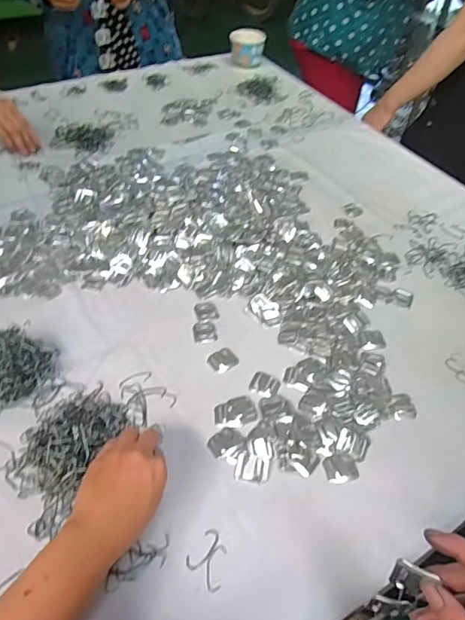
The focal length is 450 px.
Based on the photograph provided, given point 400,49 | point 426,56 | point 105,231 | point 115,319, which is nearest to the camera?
point 115,319

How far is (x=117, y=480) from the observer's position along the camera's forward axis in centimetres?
39.3

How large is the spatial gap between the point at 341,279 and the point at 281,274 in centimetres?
9.0

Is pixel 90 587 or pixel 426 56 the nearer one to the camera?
pixel 90 587

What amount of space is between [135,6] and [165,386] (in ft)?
3.702

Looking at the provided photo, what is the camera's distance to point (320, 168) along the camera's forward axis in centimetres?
92.4

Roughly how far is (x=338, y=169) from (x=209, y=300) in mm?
464

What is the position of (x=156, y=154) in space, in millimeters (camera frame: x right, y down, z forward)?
(-159, -328, 938)

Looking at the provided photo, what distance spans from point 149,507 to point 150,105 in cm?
96.5

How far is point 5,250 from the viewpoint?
69.6 centimetres

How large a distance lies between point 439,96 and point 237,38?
1.840ft

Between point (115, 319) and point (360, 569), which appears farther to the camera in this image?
point (115, 319)

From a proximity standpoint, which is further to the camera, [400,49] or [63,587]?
[400,49]

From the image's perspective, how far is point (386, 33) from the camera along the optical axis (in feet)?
4.331

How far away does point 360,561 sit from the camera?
0.433 metres

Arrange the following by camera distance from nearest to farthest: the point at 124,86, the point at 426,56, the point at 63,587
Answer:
the point at 63,587
the point at 426,56
the point at 124,86

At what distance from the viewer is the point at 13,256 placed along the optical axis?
695 millimetres

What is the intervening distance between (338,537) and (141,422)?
0.248m

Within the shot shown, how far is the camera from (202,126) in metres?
1.032

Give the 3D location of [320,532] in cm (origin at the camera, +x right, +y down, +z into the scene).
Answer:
(8.9, 22.5, 44.9)

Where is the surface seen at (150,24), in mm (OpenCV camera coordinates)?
(-229, -801, 1254)

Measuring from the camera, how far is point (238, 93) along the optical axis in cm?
115.5

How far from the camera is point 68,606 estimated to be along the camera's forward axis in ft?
1.090
